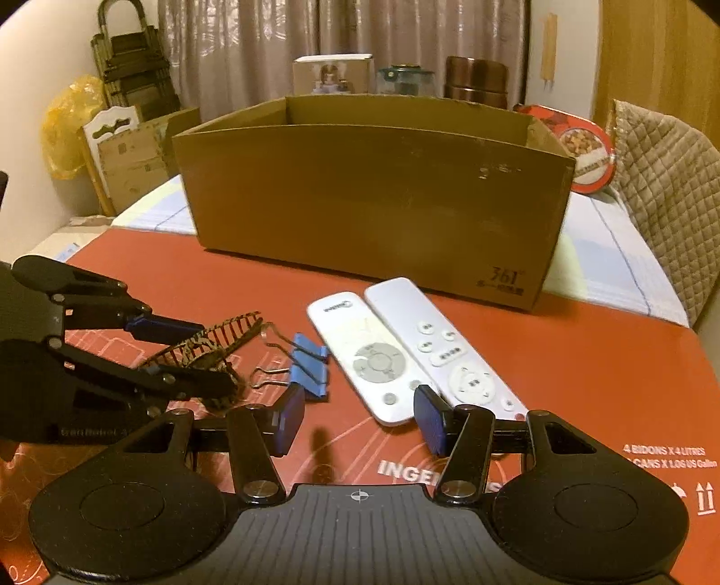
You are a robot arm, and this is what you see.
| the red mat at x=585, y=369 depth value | 8 in |
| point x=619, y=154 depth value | 17 in |
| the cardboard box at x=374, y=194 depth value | 9 in |
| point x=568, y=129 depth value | 16 in |
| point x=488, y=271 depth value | 9 in |
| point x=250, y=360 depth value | 9 in |
